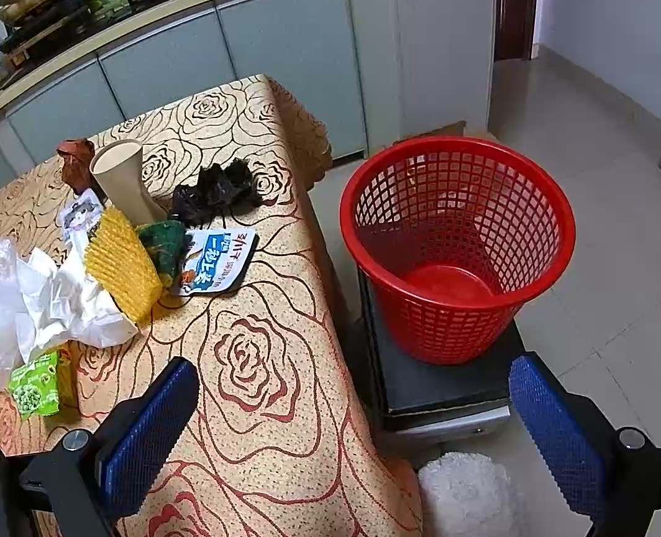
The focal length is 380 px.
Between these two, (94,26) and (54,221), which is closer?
(54,221)

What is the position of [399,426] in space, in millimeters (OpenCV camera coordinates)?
(86, 204, 458)

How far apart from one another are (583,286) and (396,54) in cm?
83.3

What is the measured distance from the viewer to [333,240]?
1.194 metres

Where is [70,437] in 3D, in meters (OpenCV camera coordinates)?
(-0.061, 0.040, 0.068)

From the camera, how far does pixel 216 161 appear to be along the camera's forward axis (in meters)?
0.397

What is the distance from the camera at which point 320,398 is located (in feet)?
0.740

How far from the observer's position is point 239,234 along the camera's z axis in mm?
315

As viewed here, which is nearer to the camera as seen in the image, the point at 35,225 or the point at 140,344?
the point at 140,344

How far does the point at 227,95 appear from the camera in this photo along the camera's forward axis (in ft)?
1.651

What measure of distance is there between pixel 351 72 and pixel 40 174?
958mm

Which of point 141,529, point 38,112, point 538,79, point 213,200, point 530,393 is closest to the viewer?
point 530,393

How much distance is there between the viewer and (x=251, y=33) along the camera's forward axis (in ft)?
3.017

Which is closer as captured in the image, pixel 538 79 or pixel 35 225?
pixel 35 225

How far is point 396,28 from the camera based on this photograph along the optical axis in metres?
0.785

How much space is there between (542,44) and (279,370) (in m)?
2.487

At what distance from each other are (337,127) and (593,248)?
955mm

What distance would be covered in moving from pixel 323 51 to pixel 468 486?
3.744 feet

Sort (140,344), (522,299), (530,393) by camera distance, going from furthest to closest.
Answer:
(140,344)
(522,299)
(530,393)

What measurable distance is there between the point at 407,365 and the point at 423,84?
808 mm

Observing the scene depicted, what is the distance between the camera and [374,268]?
0.921ft

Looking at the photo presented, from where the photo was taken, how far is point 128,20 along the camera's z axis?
0.762 meters

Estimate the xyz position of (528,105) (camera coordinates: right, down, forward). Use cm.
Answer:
(93.7, -77.3, 152.5)
